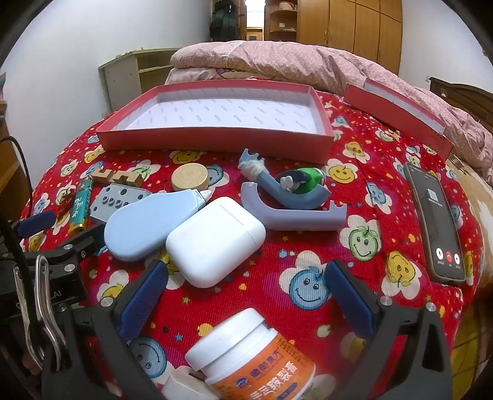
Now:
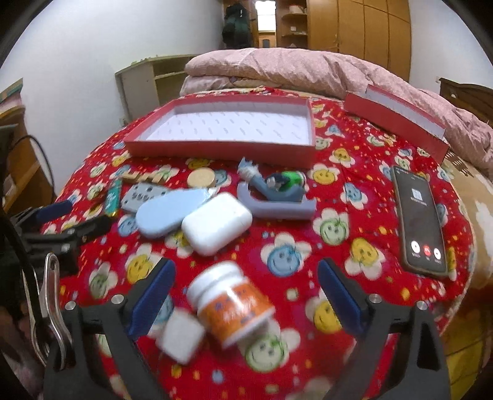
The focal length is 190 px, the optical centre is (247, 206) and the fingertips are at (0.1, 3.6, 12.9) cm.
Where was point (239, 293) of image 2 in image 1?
[270, 360]
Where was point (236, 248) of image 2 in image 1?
[246, 275]
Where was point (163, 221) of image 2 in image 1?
[140, 237]
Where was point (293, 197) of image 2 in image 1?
[316, 200]
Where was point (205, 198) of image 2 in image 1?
[196, 203]
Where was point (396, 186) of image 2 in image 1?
[413, 185]
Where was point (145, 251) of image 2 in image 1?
[120, 279]
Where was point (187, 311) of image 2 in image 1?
[188, 370]
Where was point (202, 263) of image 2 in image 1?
[199, 299]
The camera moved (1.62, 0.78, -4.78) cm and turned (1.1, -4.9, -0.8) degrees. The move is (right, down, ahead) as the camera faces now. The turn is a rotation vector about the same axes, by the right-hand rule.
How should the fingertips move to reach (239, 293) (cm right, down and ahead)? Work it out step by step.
Same point in image 1: (270, 360)
Lens distortion: too large to triangulate
Depth by eye ≈ 9.7 cm
Right of the camera ≈ -0.4 cm
Down from the camera ≈ 4.8 cm
Offset = (right, down, depth) − fingertips = (-0.4, 4.8, 9.7) − (0.1, 3.6, 12.9) = (-0.5, 1.2, -3.2) cm
Between the fingers? maybe
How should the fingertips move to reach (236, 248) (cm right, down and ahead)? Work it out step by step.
Same point in image 1: (246, 275)
Lens distortion: small
With the camera's turn undone = (246, 275) rotated by (-1.1, 4.9, 0.8) degrees = (261, 279)
Parallax in y = 279 − 248 = 31 px
Pixels from centre = 279 − 206 = 73 px
Depth = (focal length × move down − pixels from centre × move ahead) ÷ parallax = (190 × 0.78 − 73 × (-4.78)) ÷ 31 = (148.2 − (-348.94)) ÷ 31 = 497.14 ÷ 31 = 16.0 cm
Right of the camera = (x − centre x) × depth ÷ focal length = (236 − 247) × 16.0 ÷ 190 = -0.9 cm
Down from the camera = (y − centre y) × depth ÷ focal length = (248 − 206) × 16.0 ÷ 190 = 3.5 cm
Offset = (right, down, depth) − fingertips = (-0.9, 3.5, 16.0) − (0.1, 3.6, 12.9) = (-1.0, -0.1, 3.1) cm
Between the fingers? no
